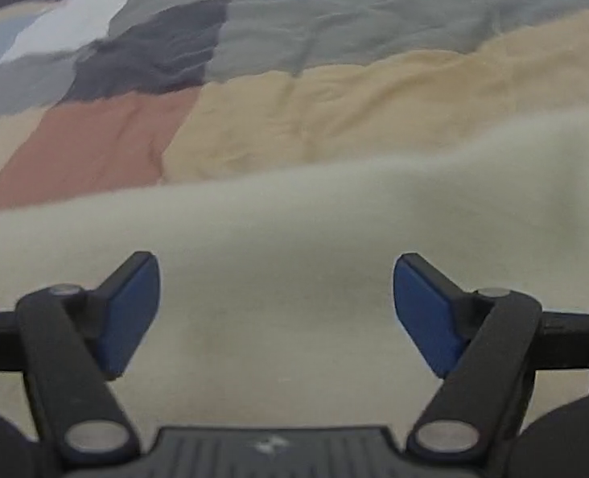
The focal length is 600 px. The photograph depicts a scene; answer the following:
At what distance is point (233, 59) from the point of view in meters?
0.504

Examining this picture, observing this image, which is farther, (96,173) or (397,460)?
(96,173)

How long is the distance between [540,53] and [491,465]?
14.14 inches

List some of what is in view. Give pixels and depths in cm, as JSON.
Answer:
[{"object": "bed", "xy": [346, 27], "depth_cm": 47.4}]

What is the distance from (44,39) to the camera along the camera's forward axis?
0.674m

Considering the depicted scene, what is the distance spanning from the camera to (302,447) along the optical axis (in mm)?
61

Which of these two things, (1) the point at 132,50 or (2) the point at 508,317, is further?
(1) the point at 132,50

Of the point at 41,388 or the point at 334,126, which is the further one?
the point at 334,126

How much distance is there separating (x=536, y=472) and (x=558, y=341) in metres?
0.040

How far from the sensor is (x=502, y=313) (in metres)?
0.093

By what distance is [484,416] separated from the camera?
0.218 ft

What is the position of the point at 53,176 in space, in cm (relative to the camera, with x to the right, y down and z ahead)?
(-20.7, -4.9, 48.4)

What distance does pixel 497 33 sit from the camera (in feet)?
1.273

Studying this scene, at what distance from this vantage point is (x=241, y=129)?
447mm

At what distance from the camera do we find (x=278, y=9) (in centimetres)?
52.1

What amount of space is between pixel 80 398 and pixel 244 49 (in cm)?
47.6

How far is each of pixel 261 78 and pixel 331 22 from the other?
0.257 feet

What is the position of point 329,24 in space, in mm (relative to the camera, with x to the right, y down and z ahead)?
(30, -180, 482)
